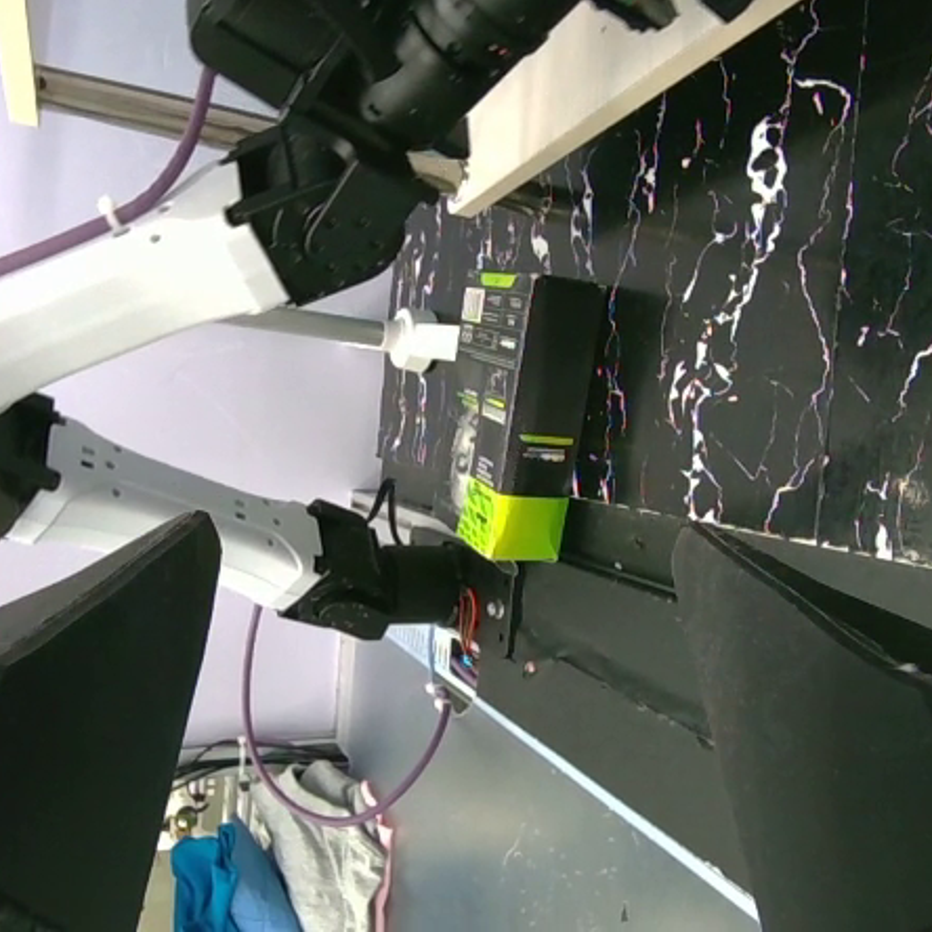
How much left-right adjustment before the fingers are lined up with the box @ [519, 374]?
Around 0.047 m right.
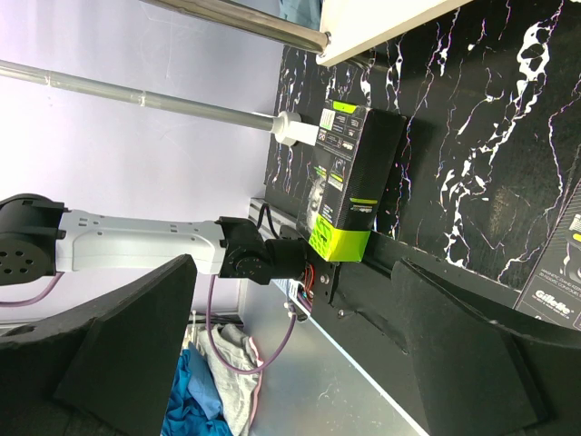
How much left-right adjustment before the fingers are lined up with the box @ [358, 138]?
Around 0.071 m right.
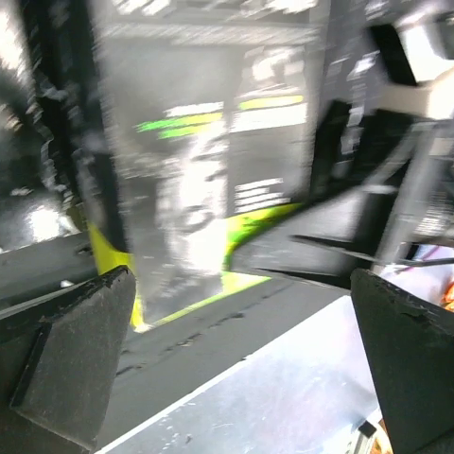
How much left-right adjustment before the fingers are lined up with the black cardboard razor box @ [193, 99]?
Around 0.021 m left.
